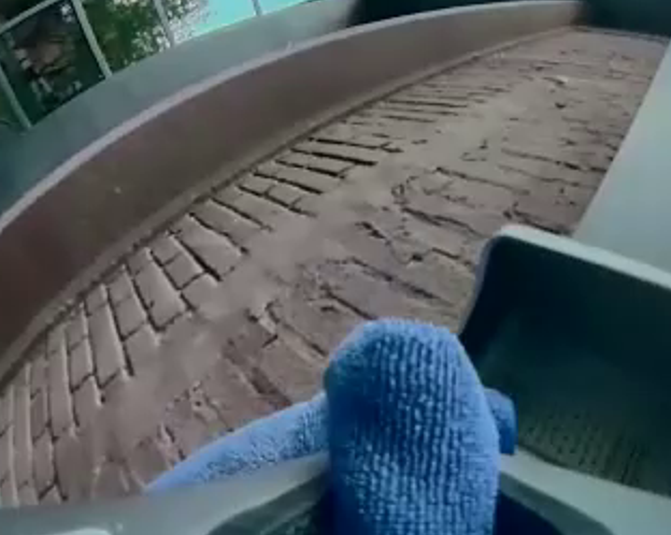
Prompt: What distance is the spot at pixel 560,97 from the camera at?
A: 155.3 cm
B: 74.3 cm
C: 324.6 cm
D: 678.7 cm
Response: B

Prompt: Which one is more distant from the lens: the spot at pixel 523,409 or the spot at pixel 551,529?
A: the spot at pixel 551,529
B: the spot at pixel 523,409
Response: B

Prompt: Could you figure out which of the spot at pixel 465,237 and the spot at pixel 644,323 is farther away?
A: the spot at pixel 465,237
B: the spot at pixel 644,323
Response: A

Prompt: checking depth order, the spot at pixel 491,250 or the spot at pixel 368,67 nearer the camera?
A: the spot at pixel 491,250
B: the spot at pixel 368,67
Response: A

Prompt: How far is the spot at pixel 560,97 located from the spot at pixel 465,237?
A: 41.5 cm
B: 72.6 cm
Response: B

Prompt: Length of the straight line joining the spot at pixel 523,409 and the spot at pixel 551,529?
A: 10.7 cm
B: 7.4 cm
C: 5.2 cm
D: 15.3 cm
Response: B

